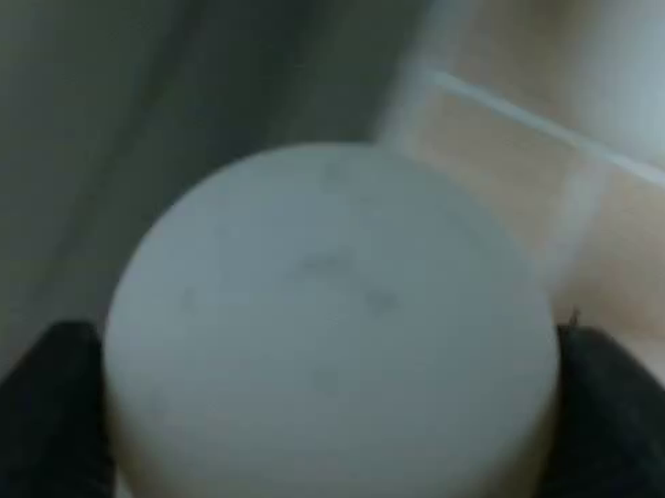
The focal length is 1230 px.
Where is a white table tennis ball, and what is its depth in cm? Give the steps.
Location: (333, 330)
Edge pixels: (106, 366), (557, 366)
Apparent size = 557 - 106 = 451 px
Physical size ≈ 3.7 cm
Depth = focal length * physical size / apparent size = 1230 * 3.7 / 451 = 10.1 cm
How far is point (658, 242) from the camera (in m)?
0.254
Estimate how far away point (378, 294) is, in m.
0.100
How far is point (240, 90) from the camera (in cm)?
26.5
